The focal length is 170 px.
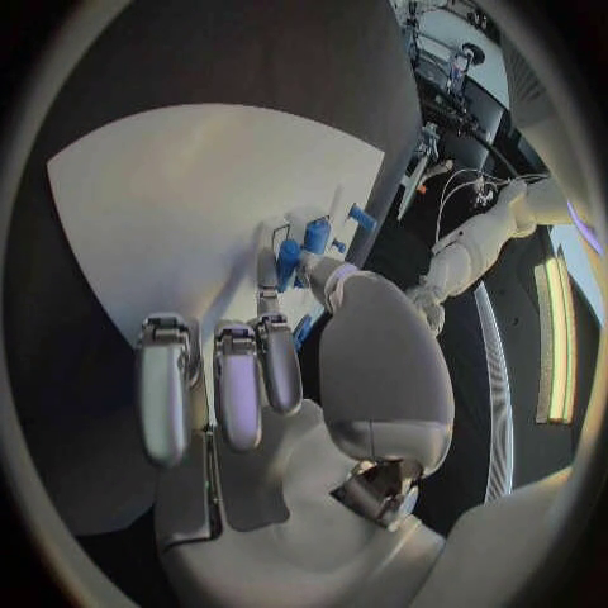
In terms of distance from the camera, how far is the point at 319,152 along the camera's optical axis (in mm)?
133

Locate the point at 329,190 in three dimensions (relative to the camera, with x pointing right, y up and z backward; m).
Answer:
(0.035, 0.105, -0.182)

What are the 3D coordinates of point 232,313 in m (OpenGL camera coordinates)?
(-0.065, -0.009, -0.157)

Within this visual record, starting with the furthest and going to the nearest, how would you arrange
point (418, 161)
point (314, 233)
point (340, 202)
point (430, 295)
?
point (418, 161) → point (430, 295) → point (340, 202) → point (314, 233)

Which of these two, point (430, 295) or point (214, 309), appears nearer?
point (214, 309)

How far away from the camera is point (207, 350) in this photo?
151 mm

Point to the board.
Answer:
(166, 215)

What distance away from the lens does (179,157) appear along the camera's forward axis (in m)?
0.057

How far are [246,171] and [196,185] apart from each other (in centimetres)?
3.3

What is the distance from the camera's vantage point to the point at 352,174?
0.204 m

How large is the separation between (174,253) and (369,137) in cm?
25.3

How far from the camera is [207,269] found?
107 millimetres

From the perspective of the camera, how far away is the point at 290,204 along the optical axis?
0.470 ft

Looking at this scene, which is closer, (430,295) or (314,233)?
(314,233)

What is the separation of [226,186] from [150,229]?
47 mm

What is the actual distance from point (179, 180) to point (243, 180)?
0.135 ft

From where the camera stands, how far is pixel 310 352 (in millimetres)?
542

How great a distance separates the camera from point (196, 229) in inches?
3.40
